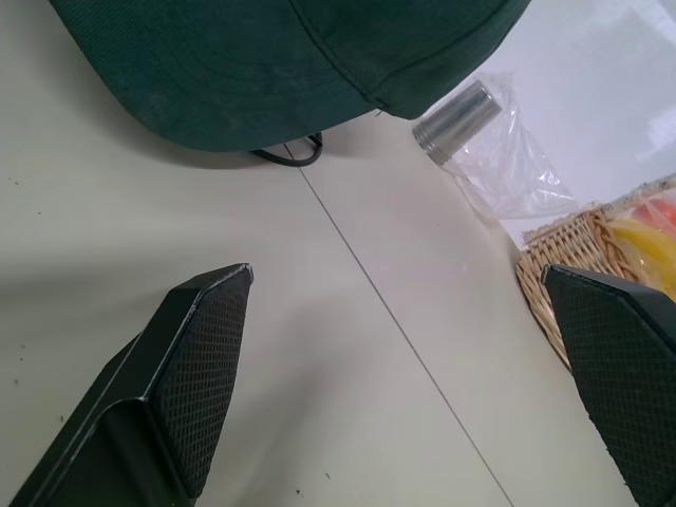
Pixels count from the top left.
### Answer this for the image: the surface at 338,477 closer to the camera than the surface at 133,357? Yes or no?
no

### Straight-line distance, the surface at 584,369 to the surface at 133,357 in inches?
3.3 inches

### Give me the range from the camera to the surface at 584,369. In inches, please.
3.3 inches

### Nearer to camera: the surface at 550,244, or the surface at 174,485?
the surface at 174,485

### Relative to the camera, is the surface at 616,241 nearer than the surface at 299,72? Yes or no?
no

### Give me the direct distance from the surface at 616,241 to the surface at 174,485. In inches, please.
18.1 inches

